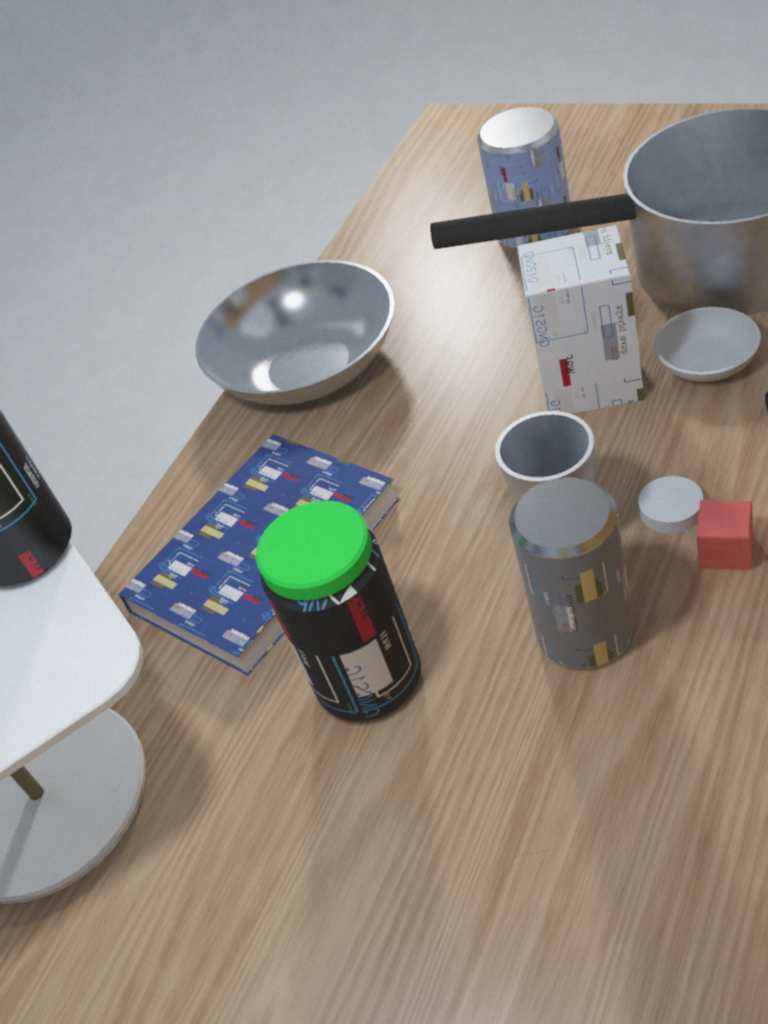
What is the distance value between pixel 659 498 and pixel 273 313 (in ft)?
1.43

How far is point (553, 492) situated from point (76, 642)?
30.1 centimetres

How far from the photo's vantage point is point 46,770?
32.76 inches

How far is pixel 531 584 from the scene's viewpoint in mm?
745

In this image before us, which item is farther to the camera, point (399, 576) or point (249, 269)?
point (249, 269)

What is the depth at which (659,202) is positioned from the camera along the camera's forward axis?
1.08 m

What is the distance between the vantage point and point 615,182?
116.8 cm

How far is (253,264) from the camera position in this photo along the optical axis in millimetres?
2611

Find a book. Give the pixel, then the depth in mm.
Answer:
(223,539), 924 mm

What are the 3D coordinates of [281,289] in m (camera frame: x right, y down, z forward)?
(-0.096, -0.208, 1.117)

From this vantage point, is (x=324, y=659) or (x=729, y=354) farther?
(x=729, y=354)

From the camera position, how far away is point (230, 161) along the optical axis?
2.95 meters

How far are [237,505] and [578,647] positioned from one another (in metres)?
0.31

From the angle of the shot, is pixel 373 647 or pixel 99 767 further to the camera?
pixel 99 767

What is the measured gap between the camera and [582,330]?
0.90 meters

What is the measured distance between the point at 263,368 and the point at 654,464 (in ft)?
1.25

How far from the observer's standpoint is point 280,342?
3.648ft

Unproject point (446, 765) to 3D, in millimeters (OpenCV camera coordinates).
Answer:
(40, 163, 768)
